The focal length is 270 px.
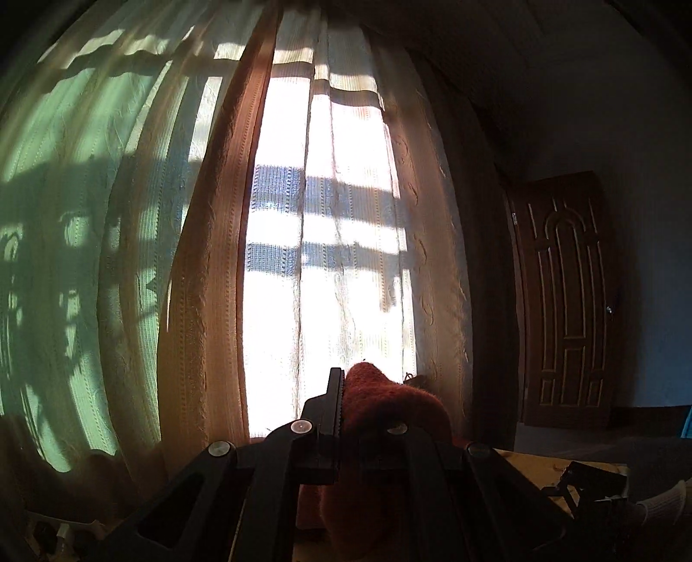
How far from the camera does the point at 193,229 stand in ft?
1.192

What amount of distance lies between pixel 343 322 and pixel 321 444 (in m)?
0.557

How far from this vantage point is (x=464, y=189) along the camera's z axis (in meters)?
0.856

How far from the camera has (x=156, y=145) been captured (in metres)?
0.357

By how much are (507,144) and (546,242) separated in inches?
31.30

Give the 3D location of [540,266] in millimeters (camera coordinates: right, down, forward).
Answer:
(1363, -267, 1527)

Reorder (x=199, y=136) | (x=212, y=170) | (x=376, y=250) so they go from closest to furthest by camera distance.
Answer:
1. (x=212, y=170)
2. (x=199, y=136)
3. (x=376, y=250)

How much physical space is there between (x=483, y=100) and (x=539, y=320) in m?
1.541

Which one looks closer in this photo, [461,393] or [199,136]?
[199,136]

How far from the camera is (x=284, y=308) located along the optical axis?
1.677ft

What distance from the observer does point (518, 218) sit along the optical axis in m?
1.609

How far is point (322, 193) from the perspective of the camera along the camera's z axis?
1.951ft

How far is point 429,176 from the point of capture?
737 millimetres

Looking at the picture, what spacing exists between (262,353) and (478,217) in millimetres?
891

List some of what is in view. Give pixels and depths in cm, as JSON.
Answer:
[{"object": "curtain", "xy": [207, 259], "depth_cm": 37.5}]

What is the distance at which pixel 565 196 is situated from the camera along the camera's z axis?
1.312m

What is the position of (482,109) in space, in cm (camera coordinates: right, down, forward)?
(84.3, -123.4, 119.3)

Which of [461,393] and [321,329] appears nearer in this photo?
[321,329]
